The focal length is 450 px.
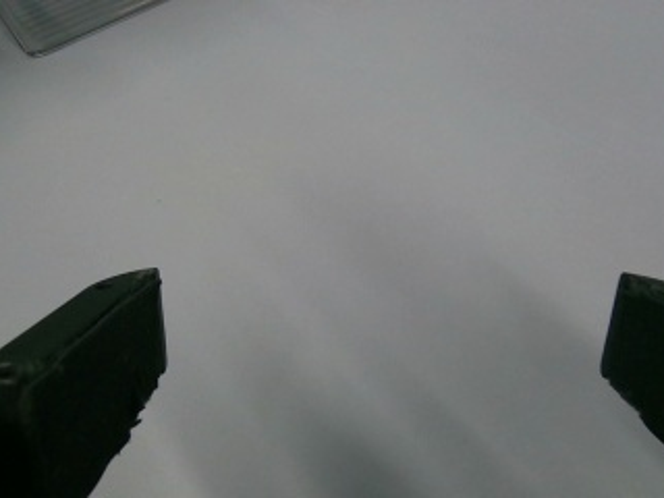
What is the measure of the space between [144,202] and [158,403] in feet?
0.300

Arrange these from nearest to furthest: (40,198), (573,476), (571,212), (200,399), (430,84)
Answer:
1. (573,476)
2. (200,399)
3. (571,212)
4. (40,198)
5. (430,84)

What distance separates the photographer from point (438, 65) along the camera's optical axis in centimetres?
23.8

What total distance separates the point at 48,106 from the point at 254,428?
215 millimetres

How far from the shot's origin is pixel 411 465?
0.421ft

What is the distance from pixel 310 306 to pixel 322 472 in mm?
54

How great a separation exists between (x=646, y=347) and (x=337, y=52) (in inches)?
8.74

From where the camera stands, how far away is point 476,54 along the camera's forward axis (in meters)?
0.241

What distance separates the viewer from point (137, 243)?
18.5cm

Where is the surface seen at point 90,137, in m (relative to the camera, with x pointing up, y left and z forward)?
(0.056, 0.122, 0.227)

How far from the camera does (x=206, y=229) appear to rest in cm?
18.6

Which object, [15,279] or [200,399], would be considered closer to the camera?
[200,399]

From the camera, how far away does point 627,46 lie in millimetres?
235

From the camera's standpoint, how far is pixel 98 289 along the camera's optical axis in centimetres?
8.0

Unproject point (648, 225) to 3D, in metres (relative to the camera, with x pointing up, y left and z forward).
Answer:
(0.009, -0.120, 0.168)

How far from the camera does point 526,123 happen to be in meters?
0.206

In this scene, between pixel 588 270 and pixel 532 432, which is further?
pixel 588 270

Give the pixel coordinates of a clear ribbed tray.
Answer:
(69, 19)
